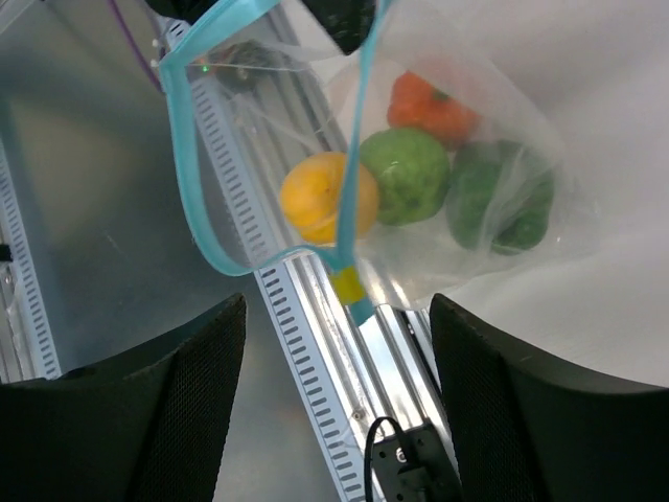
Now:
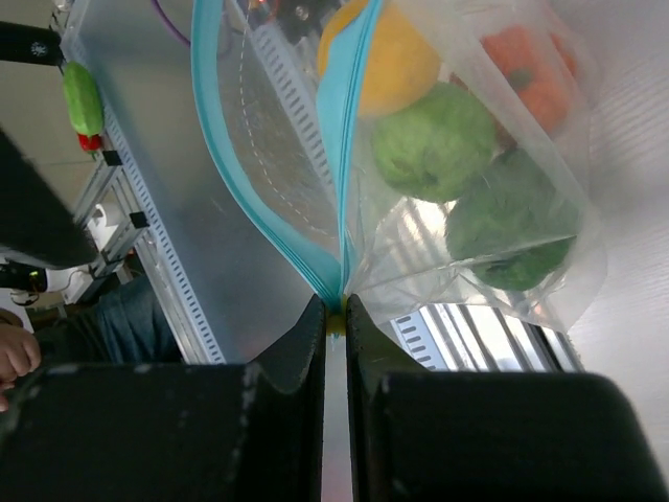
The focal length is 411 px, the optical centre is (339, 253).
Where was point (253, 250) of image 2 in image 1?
[143, 291]
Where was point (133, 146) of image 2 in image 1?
[13, 175]
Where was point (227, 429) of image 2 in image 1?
on the gripper
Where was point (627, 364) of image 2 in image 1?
hidden
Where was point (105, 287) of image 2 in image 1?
out of view
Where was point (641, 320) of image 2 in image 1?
hidden
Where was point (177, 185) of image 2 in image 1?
[62, 219]
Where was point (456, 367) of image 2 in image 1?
[350, 407]
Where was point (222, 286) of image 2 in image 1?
[93, 332]
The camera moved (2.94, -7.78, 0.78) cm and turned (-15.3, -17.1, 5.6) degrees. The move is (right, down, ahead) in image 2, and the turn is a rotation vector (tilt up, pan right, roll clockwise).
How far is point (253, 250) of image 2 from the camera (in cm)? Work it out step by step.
Match in image 1: (143, 291)
Lens distortion: small
Corrected for the turn = (143, 291) rotated by (15.3, 17.1, -5.6) degrees = (277, 193)
Shift in y = 193 − 250 = -57 px
Pixels from centre = 193 − 253 = -60 px
Depth = (focal length × move down − pixels from centre × move ahead) ÷ shift = (411 × (-7.78) − (-60) × 0.78) ÷ (-57) = (-3197.58 − (-46.8)) ÷ (-57) = -3150.78 ÷ (-57) = 55.3 cm
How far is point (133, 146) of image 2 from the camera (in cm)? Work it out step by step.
Match in image 1: (13, 175)
Lens distortion: small
Corrected for the turn = (13, 175) rotated by (15.3, 17.1, -5.6) degrees = (154, 101)
Shift in y = 101 − 146 = -45 px
Pixels from centre = 101 − 253 = -152 px
Depth = (focal length × move down − pixels from centre × move ahead) ÷ shift = (411 × (-7.78) − (-152) × 0.78) ÷ (-45) = (-3197.58 − (-118.56)) ÷ (-45) = -3079.02 ÷ (-45) = 68.4 cm
